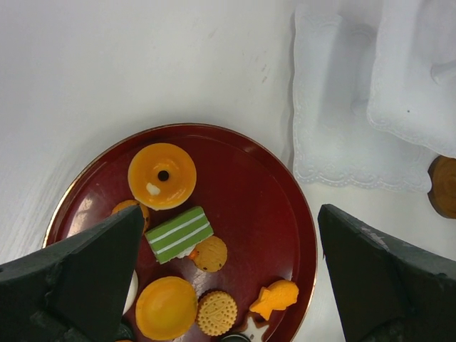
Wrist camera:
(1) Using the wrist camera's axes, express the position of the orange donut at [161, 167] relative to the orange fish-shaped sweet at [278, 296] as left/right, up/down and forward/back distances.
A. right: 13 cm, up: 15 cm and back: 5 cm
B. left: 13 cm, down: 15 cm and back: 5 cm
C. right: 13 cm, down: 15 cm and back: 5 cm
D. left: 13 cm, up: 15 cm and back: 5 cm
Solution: D.
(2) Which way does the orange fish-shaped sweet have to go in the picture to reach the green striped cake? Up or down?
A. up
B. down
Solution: A.
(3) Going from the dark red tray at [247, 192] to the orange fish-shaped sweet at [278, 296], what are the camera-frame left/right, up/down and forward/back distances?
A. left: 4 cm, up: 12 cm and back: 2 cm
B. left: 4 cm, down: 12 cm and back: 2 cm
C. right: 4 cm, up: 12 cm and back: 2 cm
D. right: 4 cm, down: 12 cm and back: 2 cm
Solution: D.
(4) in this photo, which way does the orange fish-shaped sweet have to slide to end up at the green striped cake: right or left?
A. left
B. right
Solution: A.
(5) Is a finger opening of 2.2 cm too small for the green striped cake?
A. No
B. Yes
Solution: B.
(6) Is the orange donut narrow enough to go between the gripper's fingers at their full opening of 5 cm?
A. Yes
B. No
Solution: B.
